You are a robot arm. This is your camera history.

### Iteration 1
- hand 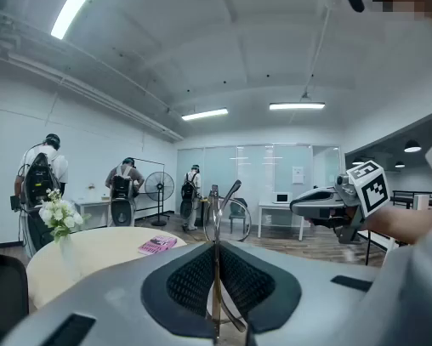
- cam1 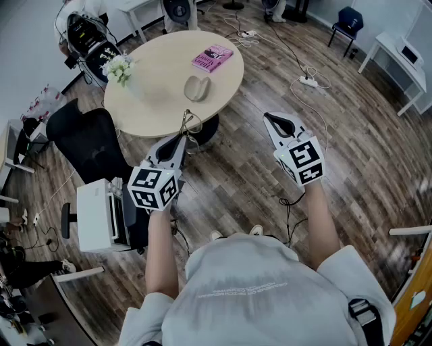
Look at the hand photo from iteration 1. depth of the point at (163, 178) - 3.5 m
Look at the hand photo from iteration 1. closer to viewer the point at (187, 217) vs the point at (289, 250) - the point at (289, 250)

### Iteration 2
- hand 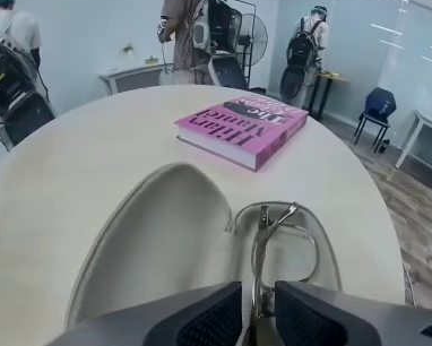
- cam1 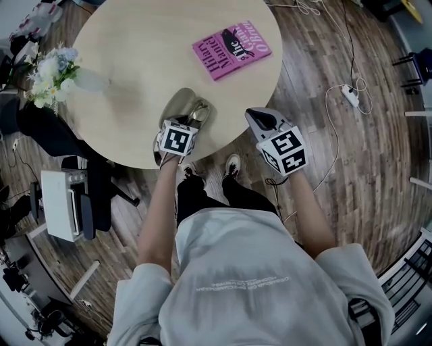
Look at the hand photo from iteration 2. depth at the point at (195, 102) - 0.5 m
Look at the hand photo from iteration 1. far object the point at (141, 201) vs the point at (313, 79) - the point at (141, 201)
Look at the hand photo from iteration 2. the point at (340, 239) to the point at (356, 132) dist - 2.9 m
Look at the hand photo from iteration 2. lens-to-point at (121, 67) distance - 2.1 m
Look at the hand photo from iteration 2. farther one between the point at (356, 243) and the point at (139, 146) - the point at (139, 146)
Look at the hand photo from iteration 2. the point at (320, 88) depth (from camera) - 2.6 m
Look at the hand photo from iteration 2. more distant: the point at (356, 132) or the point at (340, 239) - the point at (356, 132)
